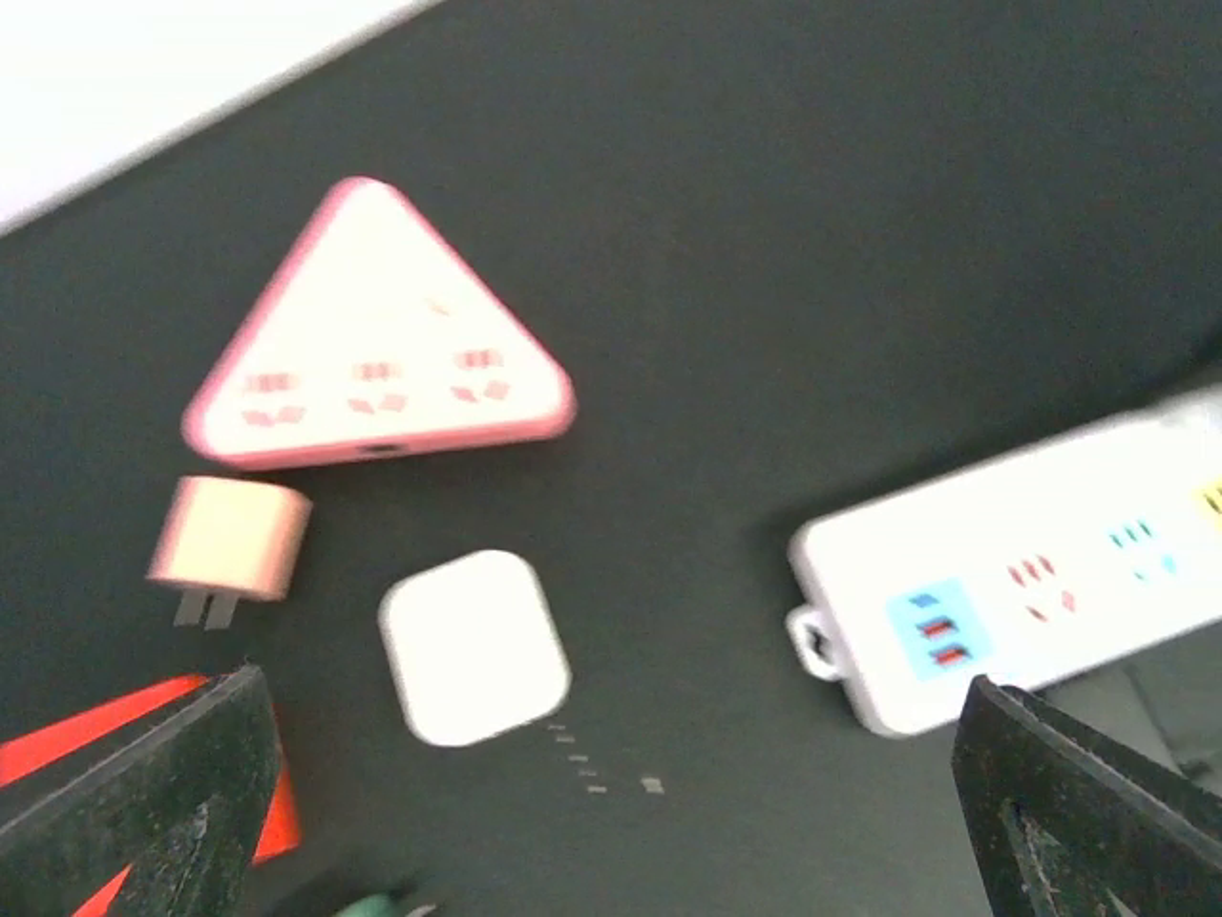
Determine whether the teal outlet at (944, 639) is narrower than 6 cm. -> yes
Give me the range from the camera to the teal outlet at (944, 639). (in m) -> 0.264 m
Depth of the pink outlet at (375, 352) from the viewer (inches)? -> 12.1 in
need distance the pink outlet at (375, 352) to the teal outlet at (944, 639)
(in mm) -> 244 mm
